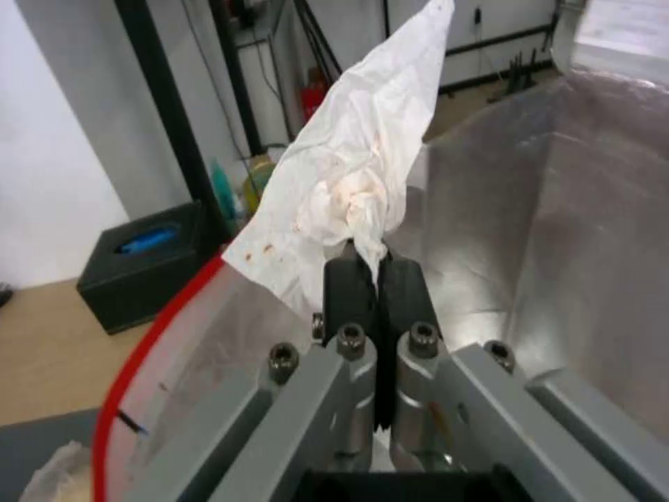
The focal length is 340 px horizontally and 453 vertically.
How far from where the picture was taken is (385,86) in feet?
0.46

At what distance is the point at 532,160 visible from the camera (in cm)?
26.3

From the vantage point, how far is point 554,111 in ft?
0.82

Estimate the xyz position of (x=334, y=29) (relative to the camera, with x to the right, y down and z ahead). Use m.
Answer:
(-0.012, -1.284, 2.593)

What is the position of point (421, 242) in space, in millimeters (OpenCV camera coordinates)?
(70, -6, 279)

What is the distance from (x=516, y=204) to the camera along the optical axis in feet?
0.92

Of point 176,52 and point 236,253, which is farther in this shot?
point 176,52

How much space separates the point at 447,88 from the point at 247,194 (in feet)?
7.81

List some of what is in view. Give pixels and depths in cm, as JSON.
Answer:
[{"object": "crumpled white tissue", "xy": [348, 188], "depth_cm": 12.9}]

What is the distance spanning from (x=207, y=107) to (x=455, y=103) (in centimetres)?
221.3

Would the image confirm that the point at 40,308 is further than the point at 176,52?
No

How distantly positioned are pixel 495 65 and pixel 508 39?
0.538 ft

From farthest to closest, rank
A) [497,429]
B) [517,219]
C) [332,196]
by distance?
[517,219]
[332,196]
[497,429]

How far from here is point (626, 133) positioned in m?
0.23

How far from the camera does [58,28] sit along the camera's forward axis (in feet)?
1.83

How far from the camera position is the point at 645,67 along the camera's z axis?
0.21m

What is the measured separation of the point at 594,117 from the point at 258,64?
5.161 feet

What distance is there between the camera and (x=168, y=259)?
0.56m
